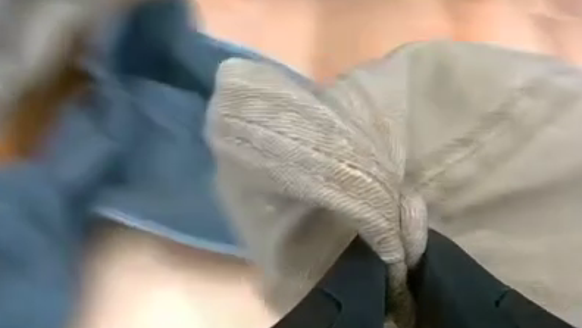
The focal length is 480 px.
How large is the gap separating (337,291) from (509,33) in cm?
48.9

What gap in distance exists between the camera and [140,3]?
390mm

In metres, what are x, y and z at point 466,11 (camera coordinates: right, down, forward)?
(0.191, -0.167, 0.502)

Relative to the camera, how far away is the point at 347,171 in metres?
0.100

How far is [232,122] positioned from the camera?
4.42 inches

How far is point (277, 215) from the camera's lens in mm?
115

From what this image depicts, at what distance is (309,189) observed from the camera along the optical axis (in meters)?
0.103

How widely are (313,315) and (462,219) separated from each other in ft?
0.254

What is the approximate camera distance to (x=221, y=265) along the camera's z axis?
34.8 cm

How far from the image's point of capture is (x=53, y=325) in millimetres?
313

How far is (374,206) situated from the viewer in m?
0.097

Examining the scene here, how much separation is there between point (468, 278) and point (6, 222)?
0.939ft

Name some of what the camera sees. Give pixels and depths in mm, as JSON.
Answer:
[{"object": "hat", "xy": [512, 211], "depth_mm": 131}]

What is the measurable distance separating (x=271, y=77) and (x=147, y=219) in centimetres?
24.6

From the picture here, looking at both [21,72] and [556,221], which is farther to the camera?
[21,72]

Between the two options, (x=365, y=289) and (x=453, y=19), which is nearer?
(x=365, y=289)

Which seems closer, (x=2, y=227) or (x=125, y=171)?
(x=2, y=227)

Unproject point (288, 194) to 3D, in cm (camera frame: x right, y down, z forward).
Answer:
(0.0, 0.7, 10.9)
